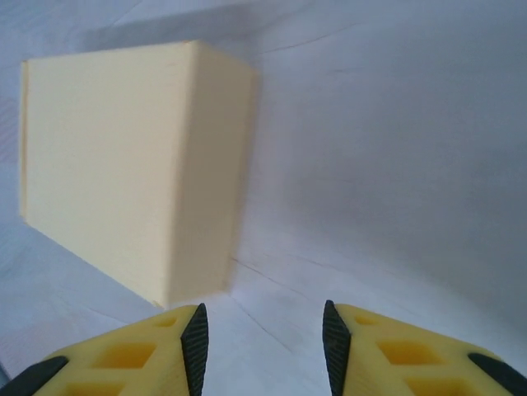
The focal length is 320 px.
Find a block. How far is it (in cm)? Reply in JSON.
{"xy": [134, 134], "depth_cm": 13.2}
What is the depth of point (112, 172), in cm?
14.2
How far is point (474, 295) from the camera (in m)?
0.100
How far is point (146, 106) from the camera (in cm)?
12.7
